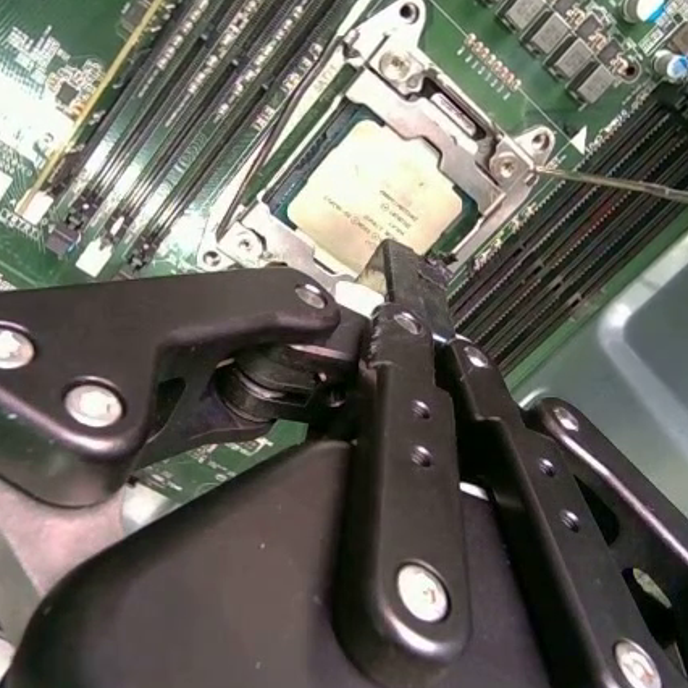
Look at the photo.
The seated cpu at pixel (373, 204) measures 5.1 centimeters across.
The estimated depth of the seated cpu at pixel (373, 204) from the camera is 19.4 centimeters.
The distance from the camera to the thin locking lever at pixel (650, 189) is 17.9 centimeters.
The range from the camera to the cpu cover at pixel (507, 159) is 19.2 centimeters.
